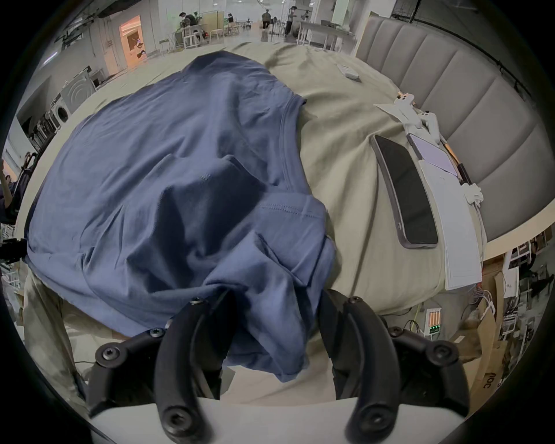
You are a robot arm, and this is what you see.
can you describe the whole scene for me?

a robot's two black grippers are at the edge of a bed-like surface with a beige cover, where a blue garment is spread out and partly bunched up. a dark phone-like device and some papers lie off to the right, next to a grey padded panel. behind it is a big room with tables, chairs and a few people.

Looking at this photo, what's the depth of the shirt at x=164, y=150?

Approximately 151 mm

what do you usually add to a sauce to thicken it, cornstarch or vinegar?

cornstarch

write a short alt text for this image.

robot grippers handling blue clothing on a beige cover.

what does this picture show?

it shows black robot grippers at a rumpled blue garment on a beige-covered surface in a busy indoor space.

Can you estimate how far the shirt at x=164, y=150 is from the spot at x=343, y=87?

Approximately 374 mm

